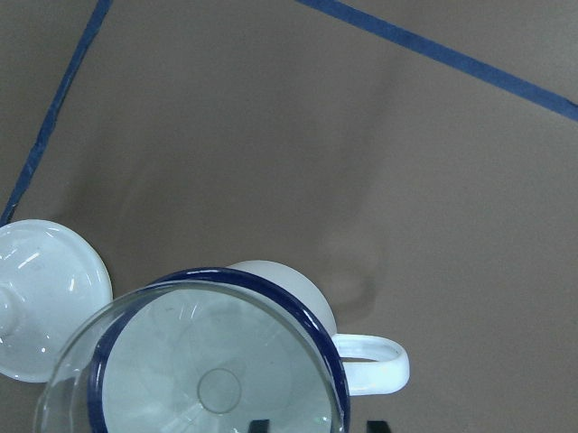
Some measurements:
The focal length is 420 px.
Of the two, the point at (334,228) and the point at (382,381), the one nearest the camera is the point at (382,381).
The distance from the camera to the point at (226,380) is 17 cm.
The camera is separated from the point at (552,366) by 25 cm.
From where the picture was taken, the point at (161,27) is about 28 cm away.
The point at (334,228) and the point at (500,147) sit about 11 cm from each other.
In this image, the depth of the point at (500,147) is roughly 25 cm.
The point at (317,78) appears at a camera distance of 27 cm.
